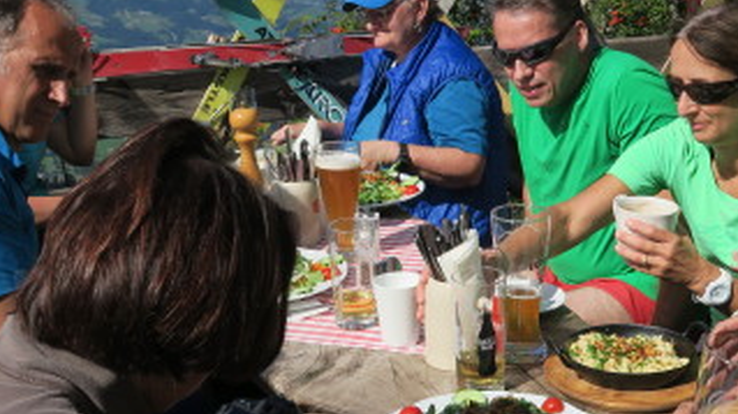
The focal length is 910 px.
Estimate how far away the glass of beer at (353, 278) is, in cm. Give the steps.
Endpoints: (360, 211), (356, 330)
True size ≈ 39.2 cm
Size in pixels = √((360 - 356)² + (330 - 211)²) = 119 px
Distance from the camera = focal length · true size / size in pixels = 910 · 39.2 / 119 = 299.8 cm
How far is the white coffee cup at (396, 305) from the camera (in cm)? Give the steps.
Endpoints: (397, 271), (397, 350)
True size ≈ 23.6 cm
Size in pixels = 350 - 271 = 79 px
Distance from the camera = focal length · true size / size in pixels = 910 · 23.6 / 79 = 271.8 cm
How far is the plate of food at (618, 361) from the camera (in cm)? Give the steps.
Endpoints: (557, 355), (697, 355)
True size ≈ 37.0 cm
Size in pixels = 697 - 557 = 140 px
Distance from the camera = focal length · true size / size in pixels = 910 · 37.0 / 140 = 240.5 cm
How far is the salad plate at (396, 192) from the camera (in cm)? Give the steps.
Endpoints: (359, 183), (424, 193)
True size ≈ 28.9 cm
Size in pixels = √((424 - 359)² + (193 - 183)²) = 66 px
Distance from the camera = focal length · true size / size in pixels = 910 · 28.9 / 66 = 398.5 cm
